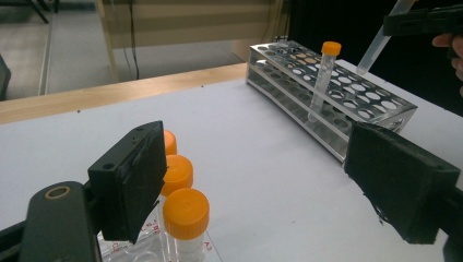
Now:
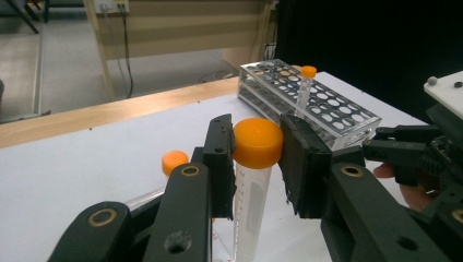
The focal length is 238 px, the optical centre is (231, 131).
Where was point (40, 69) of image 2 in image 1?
[48, 58]
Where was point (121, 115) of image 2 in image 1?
[116, 98]
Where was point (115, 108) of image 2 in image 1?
[110, 91]
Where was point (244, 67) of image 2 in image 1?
[254, 47]
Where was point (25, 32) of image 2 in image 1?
[35, 21]
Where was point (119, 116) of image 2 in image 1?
[114, 99]
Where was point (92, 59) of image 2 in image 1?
[100, 49]
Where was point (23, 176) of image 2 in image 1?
out of view
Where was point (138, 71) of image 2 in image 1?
[145, 62]
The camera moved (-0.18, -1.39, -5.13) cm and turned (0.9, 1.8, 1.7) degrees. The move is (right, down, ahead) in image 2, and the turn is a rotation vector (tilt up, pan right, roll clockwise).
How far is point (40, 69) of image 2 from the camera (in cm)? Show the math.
Same point in image 1: (48, 58)
Lens distortion: small
Corrected for the turn = (48, 58) rotated by (-0.9, -1.8, -1.7) degrees = (35, 66)
Parallax in x = 35 - 40 = -5 px, too small to triangulate
Depth ≈ 199.9 cm
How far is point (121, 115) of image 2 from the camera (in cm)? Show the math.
Same point in image 1: (116, 98)
Lens distortion: small
Corrected for the turn = (116, 98) rotated by (-0.9, -1.8, -1.7) degrees = (106, 105)
Parallax in x = 106 - 121 = -15 px
Pixels from centre = 106 - 231 = -125 px
Depth = (focal length × move right - pixels from centre × move ahead) / parallax = (238 × (-0.18) - (-125) × (-5.13)) / (-15) = (-42.84 - 641.25) / (-15) = -684.09 / (-15) = 45.6 cm
